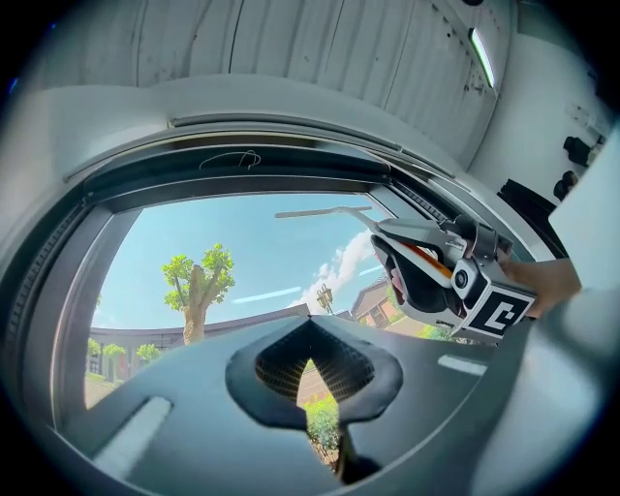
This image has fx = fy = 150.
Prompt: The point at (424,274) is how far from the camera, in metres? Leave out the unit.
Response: 0.137

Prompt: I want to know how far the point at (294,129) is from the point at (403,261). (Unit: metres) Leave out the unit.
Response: 0.258

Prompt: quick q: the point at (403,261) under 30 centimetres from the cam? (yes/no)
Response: yes

